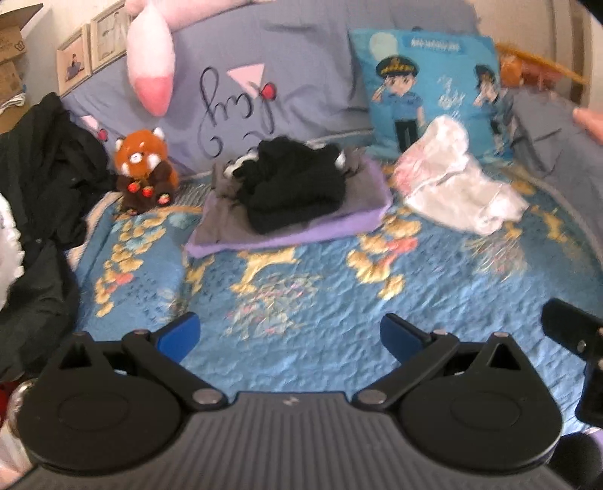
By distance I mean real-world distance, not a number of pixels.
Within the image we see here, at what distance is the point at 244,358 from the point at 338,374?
131 mm

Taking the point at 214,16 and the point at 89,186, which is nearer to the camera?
the point at 214,16

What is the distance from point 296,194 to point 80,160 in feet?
2.46

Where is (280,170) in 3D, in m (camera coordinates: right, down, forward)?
(-0.019, -0.144, 0.500)

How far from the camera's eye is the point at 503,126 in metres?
0.54

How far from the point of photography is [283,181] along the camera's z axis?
45.3 centimetres

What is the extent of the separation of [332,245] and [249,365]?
23.2cm

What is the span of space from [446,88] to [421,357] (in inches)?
27.22

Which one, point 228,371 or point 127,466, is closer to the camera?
point 127,466

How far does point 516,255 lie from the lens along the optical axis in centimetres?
36.3

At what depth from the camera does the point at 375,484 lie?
0.03m

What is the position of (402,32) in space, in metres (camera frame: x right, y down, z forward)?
(0.281, -0.544, 0.514)

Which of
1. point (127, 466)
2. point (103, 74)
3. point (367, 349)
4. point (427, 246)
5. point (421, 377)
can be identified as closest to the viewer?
point (127, 466)

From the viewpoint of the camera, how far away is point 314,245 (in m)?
0.48

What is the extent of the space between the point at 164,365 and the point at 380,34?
0.78m

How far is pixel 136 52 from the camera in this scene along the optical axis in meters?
0.53

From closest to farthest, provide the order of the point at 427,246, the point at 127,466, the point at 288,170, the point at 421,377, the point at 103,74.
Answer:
the point at 127,466, the point at 421,377, the point at 427,246, the point at 288,170, the point at 103,74

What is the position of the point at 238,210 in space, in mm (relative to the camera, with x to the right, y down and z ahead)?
(-94, -71, 501)

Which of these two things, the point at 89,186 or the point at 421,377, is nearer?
the point at 421,377

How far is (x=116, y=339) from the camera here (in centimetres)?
43.8

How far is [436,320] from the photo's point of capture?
1.093 feet

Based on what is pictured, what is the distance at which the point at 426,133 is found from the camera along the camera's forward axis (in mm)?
467

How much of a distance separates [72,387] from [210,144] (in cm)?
80.9
